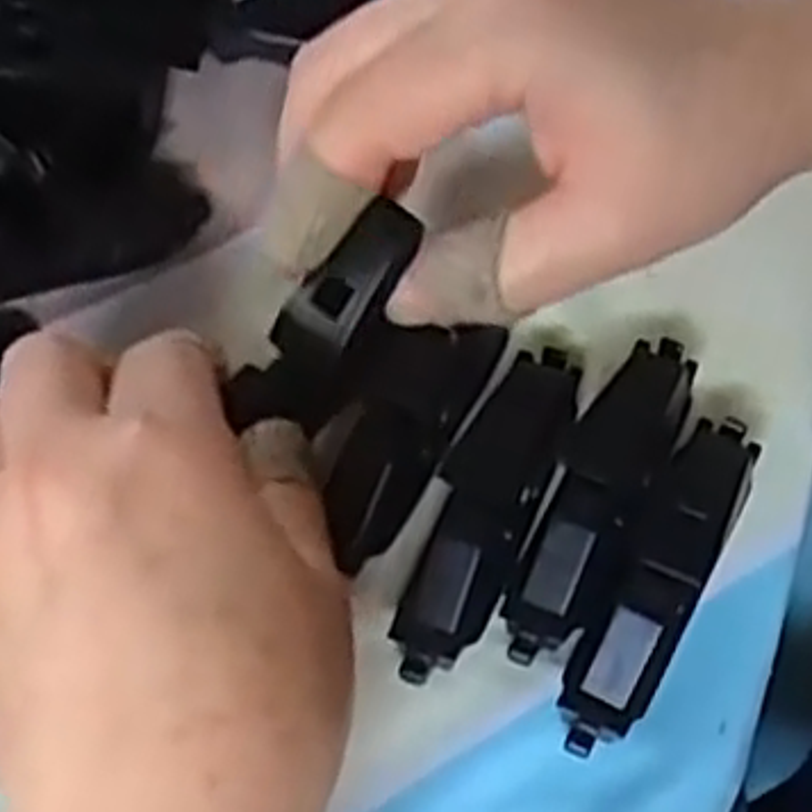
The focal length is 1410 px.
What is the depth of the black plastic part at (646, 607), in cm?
29.8
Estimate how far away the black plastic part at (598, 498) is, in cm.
30.8
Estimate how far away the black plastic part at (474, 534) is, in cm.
30.8
